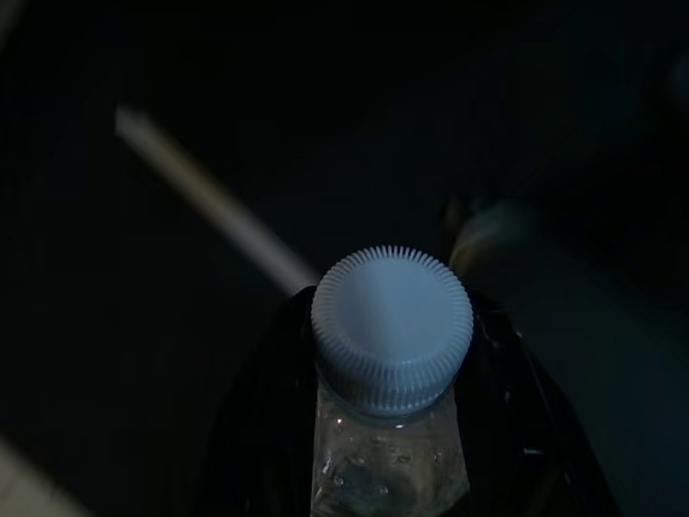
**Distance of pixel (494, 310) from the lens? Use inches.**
About 3.4in

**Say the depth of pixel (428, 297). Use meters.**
About 0.081m

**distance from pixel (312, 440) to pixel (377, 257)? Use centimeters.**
About 3.2cm

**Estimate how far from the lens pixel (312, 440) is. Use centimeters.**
About 7.4cm

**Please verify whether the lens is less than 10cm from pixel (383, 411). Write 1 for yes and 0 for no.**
1

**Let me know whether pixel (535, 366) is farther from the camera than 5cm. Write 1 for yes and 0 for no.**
1

